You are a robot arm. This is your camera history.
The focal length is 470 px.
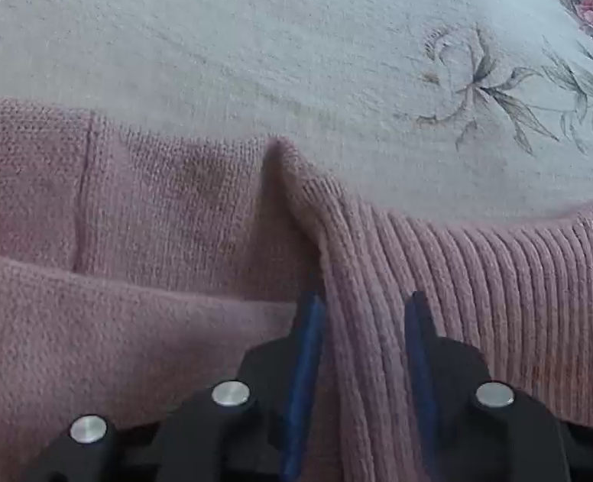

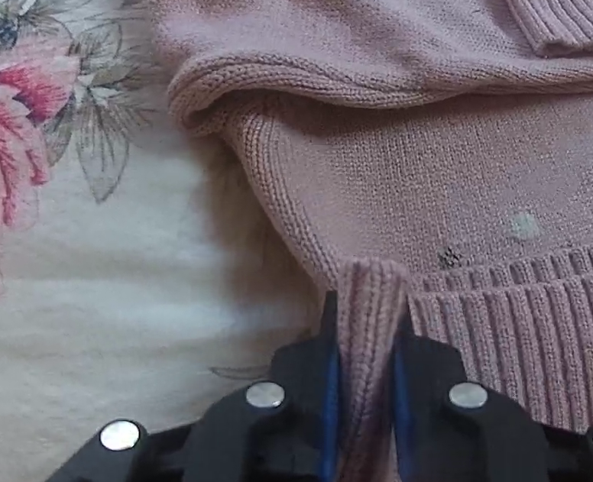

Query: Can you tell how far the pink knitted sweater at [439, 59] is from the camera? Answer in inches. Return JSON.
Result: {"answer_in": 6.6}
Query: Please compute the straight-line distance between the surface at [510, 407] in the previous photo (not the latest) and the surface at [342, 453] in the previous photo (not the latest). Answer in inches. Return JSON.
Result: {"answer_in": 2.9}
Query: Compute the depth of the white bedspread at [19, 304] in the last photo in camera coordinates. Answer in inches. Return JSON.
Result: {"answer_in": 5.5}
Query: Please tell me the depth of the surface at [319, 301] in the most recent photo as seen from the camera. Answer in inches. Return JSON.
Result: {"answer_in": 5.7}
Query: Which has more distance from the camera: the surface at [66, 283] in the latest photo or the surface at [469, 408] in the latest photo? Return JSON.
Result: {"answer": "surface at [66, 283] in the latest photo"}
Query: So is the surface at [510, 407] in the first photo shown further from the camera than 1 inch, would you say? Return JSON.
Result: {"answer": true}
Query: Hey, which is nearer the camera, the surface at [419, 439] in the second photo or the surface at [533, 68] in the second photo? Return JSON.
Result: {"answer": "surface at [419, 439] in the second photo"}
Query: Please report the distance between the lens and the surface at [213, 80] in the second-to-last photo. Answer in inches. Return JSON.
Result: {"answer_in": 6.2}
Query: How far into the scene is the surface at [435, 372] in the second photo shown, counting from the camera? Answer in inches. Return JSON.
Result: {"answer_in": 3.6}
